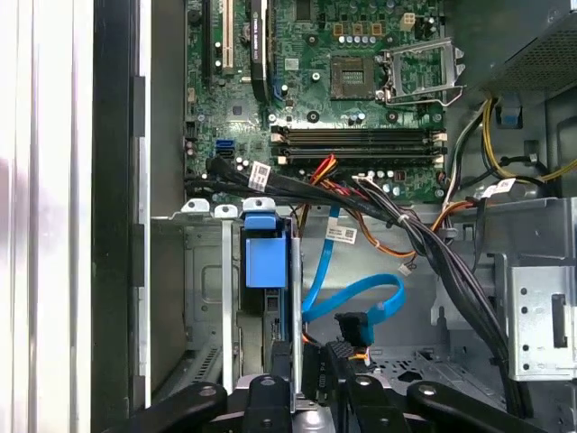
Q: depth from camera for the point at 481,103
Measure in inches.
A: 13
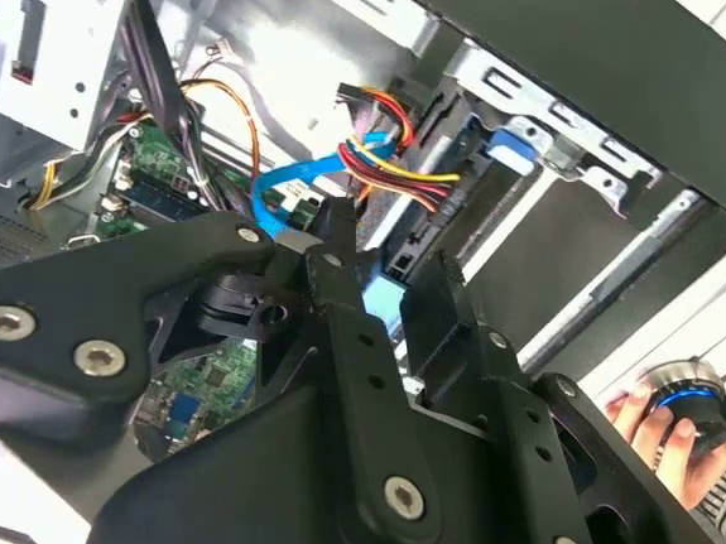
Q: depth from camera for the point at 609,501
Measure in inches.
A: 4
